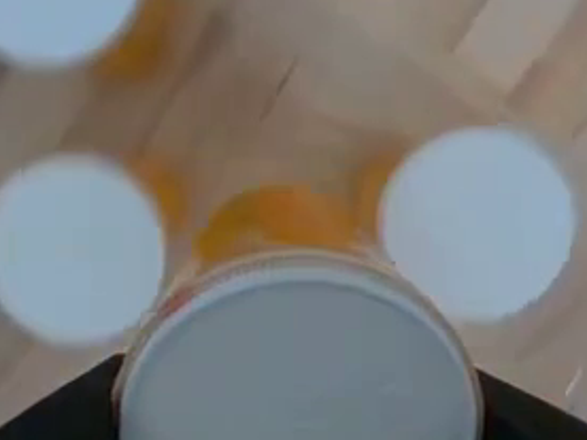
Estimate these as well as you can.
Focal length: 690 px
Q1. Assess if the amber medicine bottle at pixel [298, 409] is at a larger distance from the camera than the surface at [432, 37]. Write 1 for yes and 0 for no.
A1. 0

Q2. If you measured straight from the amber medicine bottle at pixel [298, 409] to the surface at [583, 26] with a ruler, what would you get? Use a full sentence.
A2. A straight line from the amber medicine bottle at pixel [298, 409] to the surface at [583, 26] would be 0.188 metres long.

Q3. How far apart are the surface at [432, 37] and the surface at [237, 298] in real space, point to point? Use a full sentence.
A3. Between the surface at [432, 37] and the surface at [237, 298], the distance is 0.171 metres.

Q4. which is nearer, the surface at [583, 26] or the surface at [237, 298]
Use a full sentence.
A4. Out of the surface at [583, 26] and the surface at [237, 298], closest to the camera is the surface at [237, 298].

